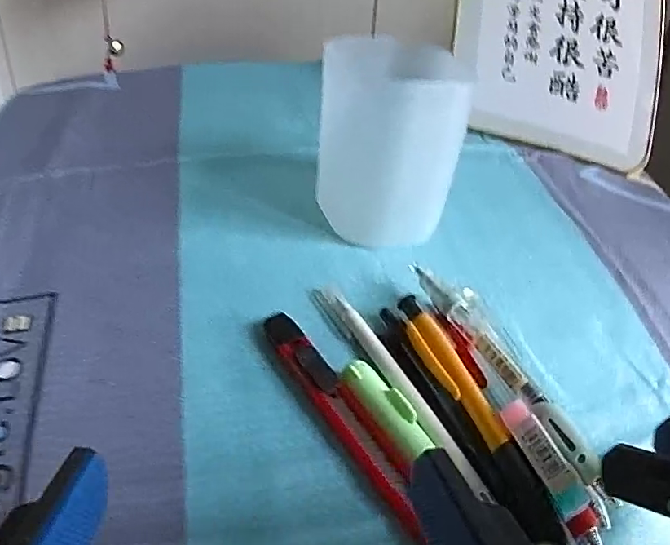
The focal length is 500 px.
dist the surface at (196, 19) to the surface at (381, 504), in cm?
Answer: Around 63.6 centimeters, point to point.
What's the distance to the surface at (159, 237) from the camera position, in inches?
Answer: 10.0 inches from the camera.
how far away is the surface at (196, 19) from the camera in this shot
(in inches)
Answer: It's about 23.4 inches away.
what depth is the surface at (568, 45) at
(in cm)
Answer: Roughly 35.8 centimeters.
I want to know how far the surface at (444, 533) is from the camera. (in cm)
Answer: Looks like 8.4 centimeters.
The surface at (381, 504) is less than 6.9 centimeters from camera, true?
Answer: No
